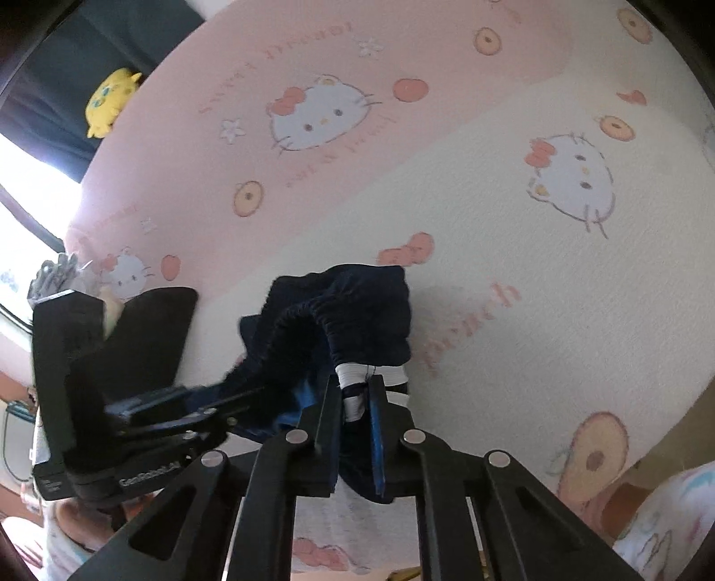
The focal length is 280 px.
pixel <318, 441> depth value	8cm
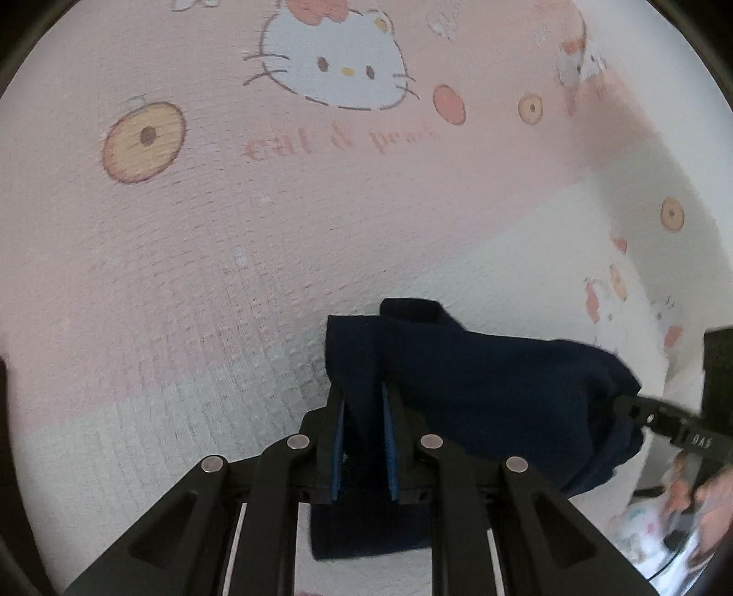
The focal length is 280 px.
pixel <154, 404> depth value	11cm
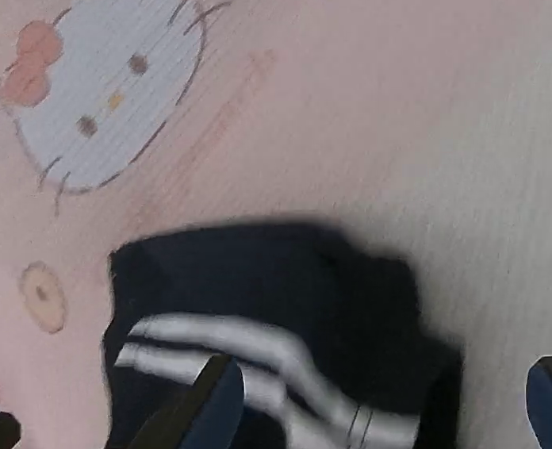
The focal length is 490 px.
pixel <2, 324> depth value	44cm
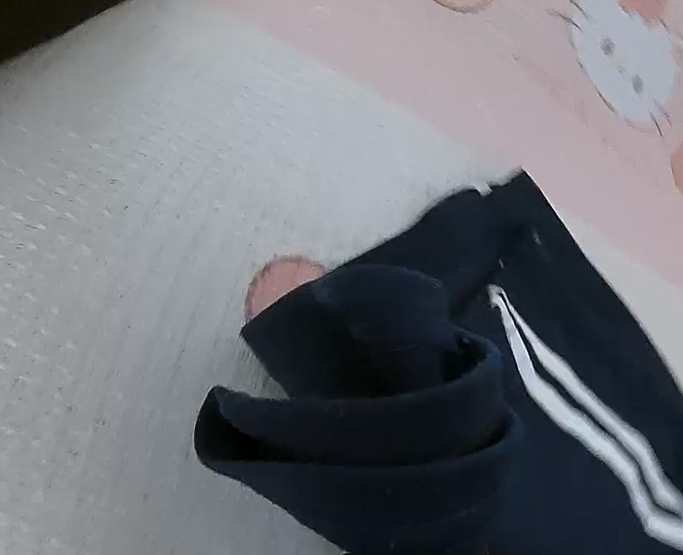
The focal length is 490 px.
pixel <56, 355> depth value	14cm
